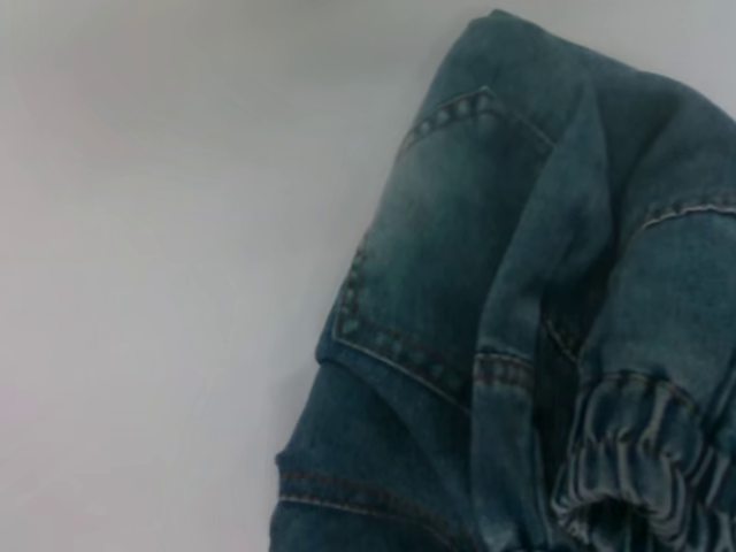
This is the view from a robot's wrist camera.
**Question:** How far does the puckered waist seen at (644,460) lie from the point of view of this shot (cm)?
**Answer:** 19.4 centimeters

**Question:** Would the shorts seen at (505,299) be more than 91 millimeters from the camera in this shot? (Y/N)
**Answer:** Y

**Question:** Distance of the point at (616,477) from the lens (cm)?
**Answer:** 19.4 centimeters

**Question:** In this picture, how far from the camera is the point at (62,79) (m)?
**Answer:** 0.289 meters

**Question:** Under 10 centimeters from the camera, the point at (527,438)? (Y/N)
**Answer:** N

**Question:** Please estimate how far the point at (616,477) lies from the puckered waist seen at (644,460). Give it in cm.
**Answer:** 0.9 centimeters

